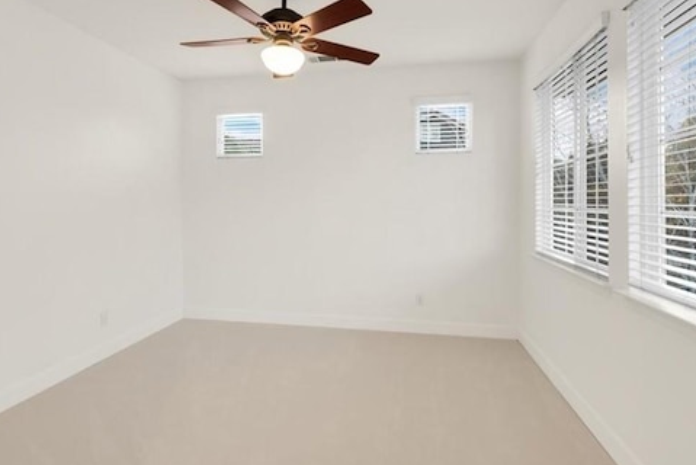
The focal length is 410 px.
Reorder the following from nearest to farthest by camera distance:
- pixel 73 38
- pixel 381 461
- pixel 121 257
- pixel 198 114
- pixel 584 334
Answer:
pixel 381 461
pixel 584 334
pixel 73 38
pixel 121 257
pixel 198 114

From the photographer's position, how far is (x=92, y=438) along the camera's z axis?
7.42 ft

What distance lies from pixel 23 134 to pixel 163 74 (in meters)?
1.78

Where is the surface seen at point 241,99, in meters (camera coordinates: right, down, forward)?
(-1.15, -1.45, 4.38)

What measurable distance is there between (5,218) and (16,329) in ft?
2.39

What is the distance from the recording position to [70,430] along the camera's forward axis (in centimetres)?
233

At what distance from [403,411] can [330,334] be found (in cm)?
157

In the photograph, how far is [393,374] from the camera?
3199mm

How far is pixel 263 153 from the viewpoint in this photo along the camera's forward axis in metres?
4.38

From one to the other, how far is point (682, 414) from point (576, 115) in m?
1.77

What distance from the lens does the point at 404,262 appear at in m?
4.20

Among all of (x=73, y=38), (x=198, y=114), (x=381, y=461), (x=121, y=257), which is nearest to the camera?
(x=381, y=461)

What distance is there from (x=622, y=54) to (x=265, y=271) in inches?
140

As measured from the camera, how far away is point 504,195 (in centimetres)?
400

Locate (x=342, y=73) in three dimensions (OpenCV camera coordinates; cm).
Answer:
(-6, -163, 414)

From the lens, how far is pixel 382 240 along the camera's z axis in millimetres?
4224

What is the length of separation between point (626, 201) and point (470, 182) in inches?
81.9

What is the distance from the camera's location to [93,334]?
3.33 m

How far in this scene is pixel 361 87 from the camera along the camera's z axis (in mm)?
4138

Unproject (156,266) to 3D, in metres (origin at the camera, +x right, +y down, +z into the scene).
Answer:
(-1.95, 0.34, 4.15)

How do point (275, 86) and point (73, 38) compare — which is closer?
point (73, 38)

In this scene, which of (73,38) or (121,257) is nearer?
(73,38)

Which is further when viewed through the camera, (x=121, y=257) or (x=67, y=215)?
(x=121, y=257)
